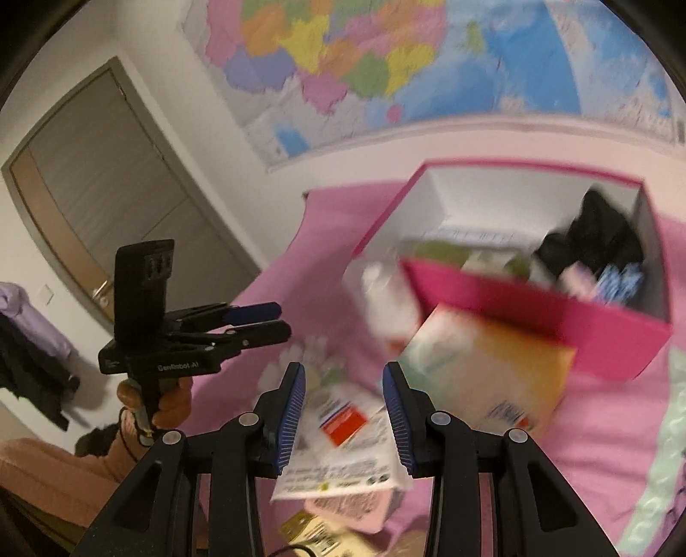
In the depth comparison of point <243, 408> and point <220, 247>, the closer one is point <243, 408>.
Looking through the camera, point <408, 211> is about thirty centimetres away.
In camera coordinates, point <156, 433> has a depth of nineteen centimetres.
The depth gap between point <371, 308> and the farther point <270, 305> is six centimetres.
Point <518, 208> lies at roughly twenty-six centimetres from the camera.
